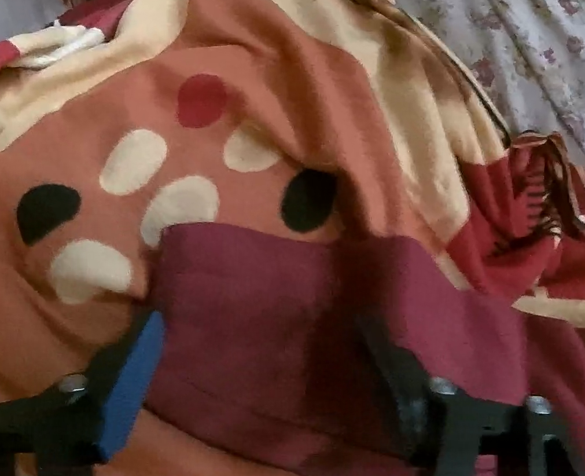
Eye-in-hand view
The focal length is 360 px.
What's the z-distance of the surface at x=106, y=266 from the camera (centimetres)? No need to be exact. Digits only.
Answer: 12
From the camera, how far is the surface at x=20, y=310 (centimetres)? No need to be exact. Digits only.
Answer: 11
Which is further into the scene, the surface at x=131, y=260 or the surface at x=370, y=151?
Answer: surface at x=370, y=151
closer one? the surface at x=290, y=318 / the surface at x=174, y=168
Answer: surface at x=290, y=318
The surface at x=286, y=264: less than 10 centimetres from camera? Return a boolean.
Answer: false
